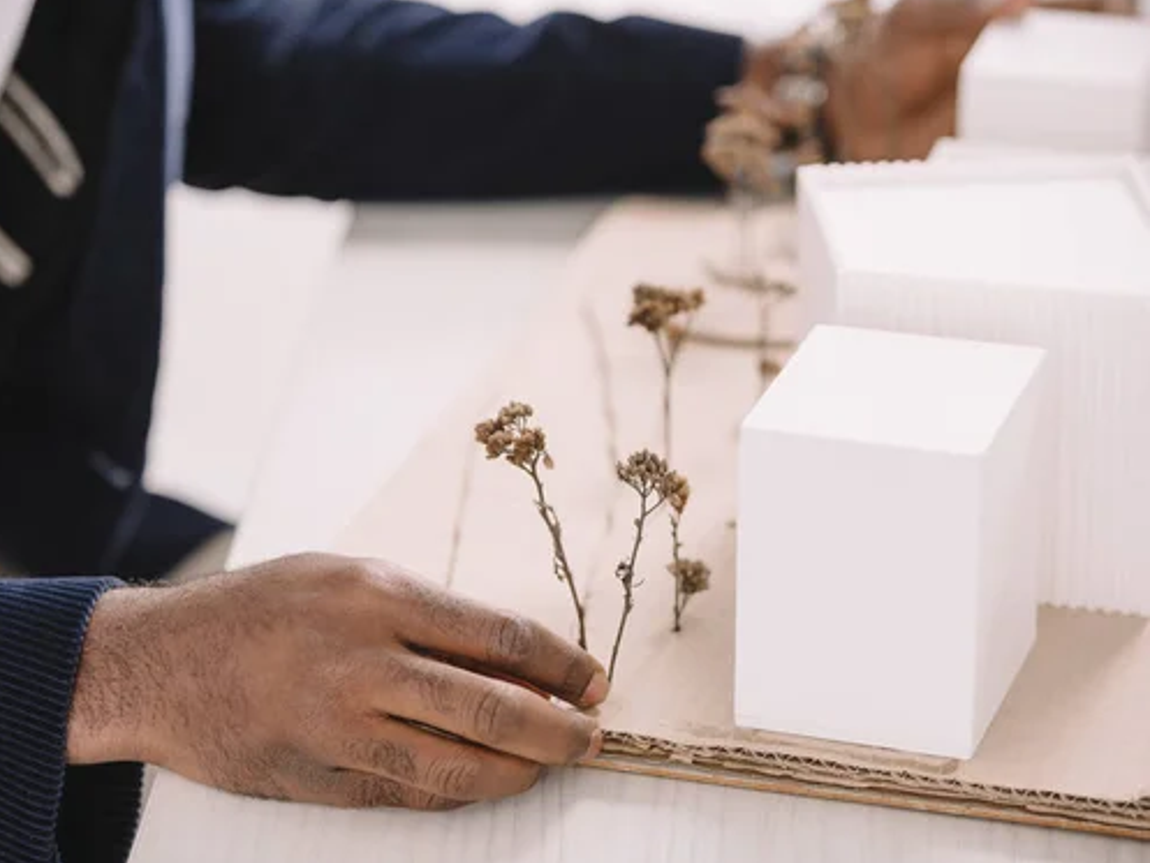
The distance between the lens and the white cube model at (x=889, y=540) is 96.0 cm.
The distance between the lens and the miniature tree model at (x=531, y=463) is 108.8 cm.
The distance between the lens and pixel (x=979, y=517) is 95.2 cm.
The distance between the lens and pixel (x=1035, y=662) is 103.6 cm.
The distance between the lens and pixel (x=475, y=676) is 97.7 cm.
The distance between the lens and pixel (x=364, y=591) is 99.5 cm.
